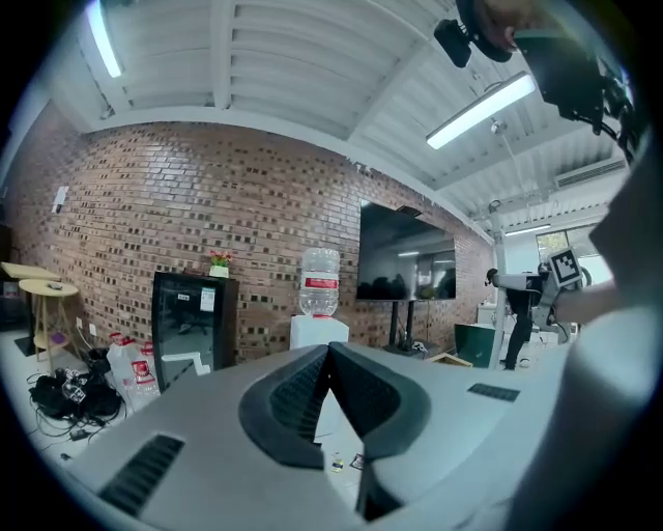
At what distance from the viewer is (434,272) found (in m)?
1.32

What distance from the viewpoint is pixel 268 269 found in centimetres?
115.4

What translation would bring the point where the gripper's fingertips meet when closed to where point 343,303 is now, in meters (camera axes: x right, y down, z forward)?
(0.114, 0.350, 1.254)

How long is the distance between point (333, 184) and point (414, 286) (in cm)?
122.9

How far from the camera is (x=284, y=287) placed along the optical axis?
1183 millimetres

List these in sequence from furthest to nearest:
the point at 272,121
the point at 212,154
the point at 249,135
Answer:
the point at 272,121 > the point at 249,135 > the point at 212,154

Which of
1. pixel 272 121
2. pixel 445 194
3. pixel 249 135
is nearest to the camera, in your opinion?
pixel 249 135

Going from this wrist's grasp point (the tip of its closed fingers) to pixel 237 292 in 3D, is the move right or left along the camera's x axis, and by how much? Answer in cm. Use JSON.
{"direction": "left", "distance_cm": 66.6}

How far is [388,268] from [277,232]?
912 mm

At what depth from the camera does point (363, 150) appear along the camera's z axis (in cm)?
173.0

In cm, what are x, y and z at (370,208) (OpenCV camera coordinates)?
(30.2, -37.0, 111.3)

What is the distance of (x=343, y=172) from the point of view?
155.1 cm

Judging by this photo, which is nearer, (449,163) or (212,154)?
(212,154)

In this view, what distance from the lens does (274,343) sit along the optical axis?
3.588 ft

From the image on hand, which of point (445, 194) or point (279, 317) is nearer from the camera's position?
point (279, 317)

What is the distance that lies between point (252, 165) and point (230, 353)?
1.48 m

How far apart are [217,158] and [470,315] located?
464.4 centimetres

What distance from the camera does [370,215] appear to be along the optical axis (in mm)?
1106

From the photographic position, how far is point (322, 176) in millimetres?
1443

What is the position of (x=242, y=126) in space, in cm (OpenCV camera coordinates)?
(-87.4, -133.6, 116.6)

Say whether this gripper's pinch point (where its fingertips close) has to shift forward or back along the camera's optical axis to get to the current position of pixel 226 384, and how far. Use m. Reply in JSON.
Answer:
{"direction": "back", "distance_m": 0.061}

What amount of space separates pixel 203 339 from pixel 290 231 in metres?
0.95

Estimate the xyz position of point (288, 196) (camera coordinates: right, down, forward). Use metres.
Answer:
(-0.359, -0.540, 1.283)

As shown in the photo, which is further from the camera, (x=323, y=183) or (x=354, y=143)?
(x=354, y=143)

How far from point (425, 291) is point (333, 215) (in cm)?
109.6

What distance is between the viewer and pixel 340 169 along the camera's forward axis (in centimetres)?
154.1

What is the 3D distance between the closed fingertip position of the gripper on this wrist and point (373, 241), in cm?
104.0
